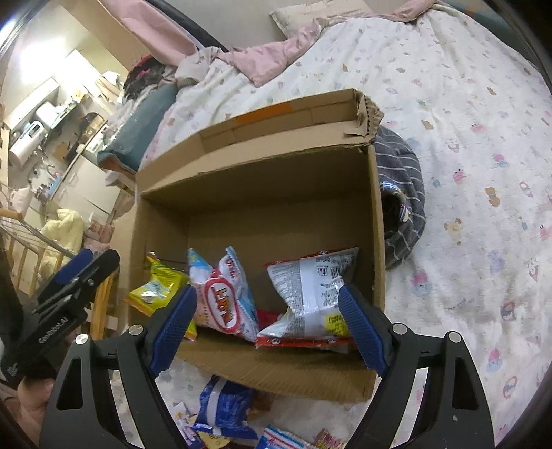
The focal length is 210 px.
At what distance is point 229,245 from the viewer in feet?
0.944

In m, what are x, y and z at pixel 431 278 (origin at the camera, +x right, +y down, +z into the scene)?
(0.171, 0.051, 0.169)

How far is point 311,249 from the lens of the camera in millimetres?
236

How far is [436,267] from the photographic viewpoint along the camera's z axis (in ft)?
0.557

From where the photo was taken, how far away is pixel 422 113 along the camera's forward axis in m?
0.246

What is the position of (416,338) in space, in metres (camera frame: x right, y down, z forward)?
(0.060, 0.044, 0.061)

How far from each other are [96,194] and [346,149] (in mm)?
2765

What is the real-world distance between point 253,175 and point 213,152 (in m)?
0.210

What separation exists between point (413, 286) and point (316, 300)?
0.117 metres

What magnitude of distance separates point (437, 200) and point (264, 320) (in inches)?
9.84

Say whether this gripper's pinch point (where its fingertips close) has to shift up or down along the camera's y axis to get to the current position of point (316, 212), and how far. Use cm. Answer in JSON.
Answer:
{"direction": "up", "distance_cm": 5.7}

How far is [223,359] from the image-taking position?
0.580 feet

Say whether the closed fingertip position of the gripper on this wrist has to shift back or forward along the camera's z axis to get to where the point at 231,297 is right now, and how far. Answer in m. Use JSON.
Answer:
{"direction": "forward", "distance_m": 0.084}

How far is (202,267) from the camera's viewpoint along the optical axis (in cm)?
23.4

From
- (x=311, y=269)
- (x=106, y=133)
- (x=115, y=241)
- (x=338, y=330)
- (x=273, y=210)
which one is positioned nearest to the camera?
(x=338, y=330)

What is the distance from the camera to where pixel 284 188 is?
8.62 inches

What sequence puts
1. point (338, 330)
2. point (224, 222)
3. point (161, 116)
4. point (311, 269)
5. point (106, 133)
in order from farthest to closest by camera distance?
point (106, 133) → point (161, 116) → point (224, 222) → point (311, 269) → point (338, 330)

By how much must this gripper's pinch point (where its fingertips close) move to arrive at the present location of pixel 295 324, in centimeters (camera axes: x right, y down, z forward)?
(2.0, 3.6, 2.3)

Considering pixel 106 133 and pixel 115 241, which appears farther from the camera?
pixel 115 241

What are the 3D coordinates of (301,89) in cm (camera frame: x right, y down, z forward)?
(7.9, -32.2, 40.9)

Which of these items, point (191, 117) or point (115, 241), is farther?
point (115, 241)

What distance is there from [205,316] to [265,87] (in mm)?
580

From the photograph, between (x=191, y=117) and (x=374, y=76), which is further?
(x=191, y=117)

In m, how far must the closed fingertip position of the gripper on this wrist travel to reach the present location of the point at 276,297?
0.114

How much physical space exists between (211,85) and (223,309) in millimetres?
646

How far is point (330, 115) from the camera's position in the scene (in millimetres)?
273

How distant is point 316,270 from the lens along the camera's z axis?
18.3 cm
